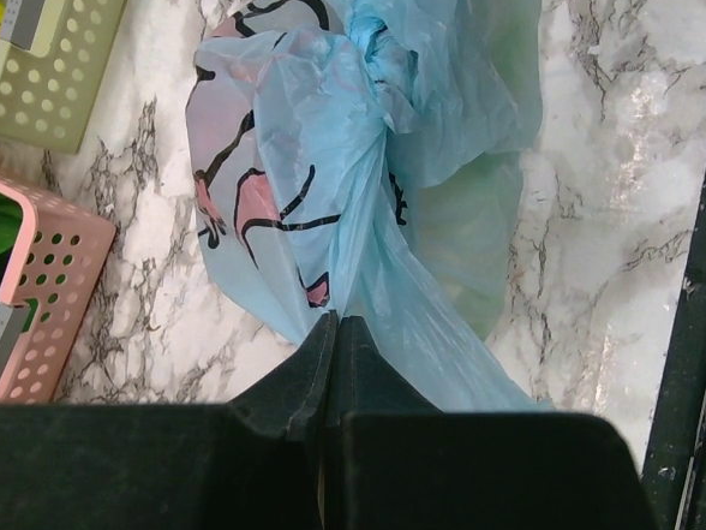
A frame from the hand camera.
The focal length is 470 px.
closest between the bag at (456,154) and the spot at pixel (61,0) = The bag at (456,154)
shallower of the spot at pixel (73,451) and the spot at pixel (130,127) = The spot at pixel (73,451)
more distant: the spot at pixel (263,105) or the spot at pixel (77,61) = The spot at pixel (77,61)
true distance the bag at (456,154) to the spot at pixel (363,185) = 5.4 centimeters
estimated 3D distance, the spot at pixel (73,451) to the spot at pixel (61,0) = 38.8 centimeters
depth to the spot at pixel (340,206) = 14.0 centimeters
